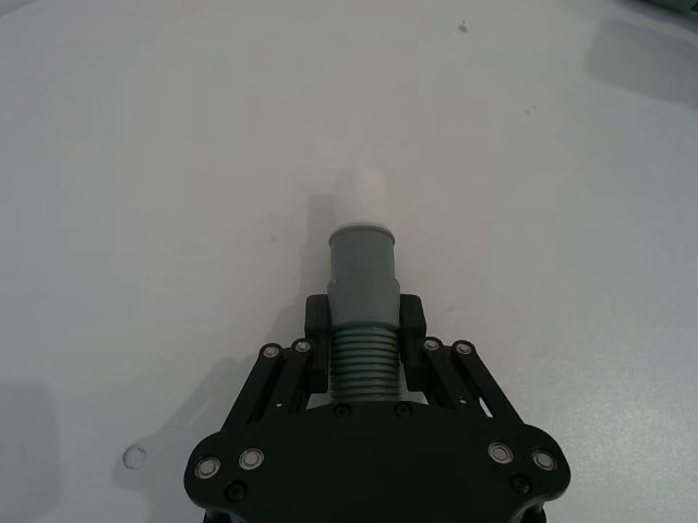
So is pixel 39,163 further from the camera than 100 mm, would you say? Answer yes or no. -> Yes.
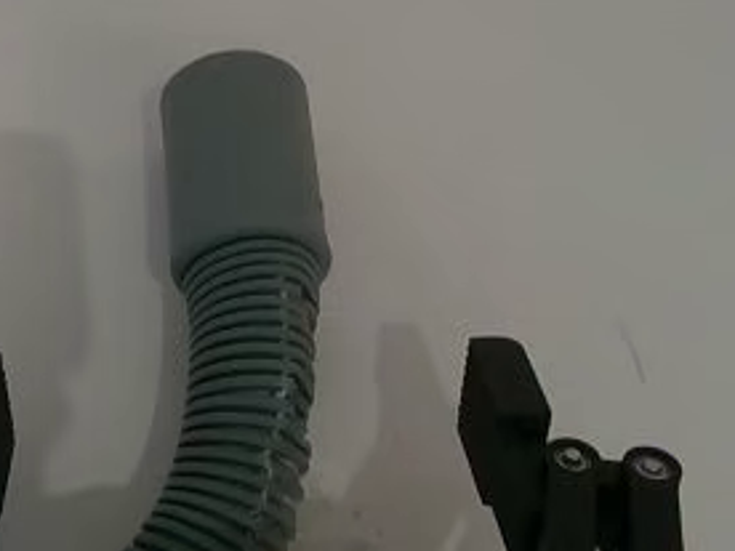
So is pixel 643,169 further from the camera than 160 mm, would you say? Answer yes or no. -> Yes.
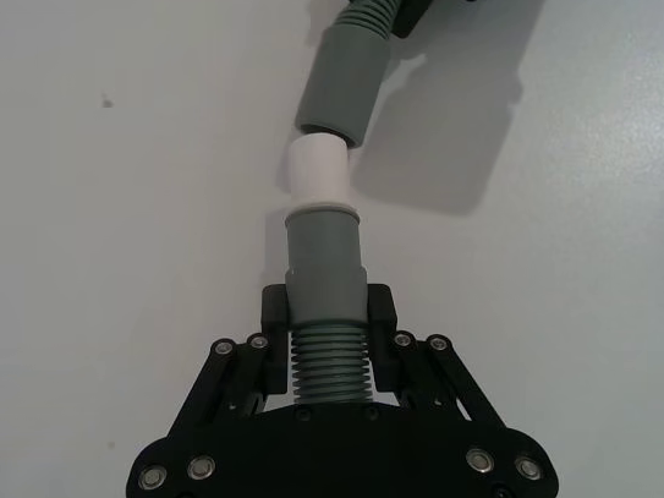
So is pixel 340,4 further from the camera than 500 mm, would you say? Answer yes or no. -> No.
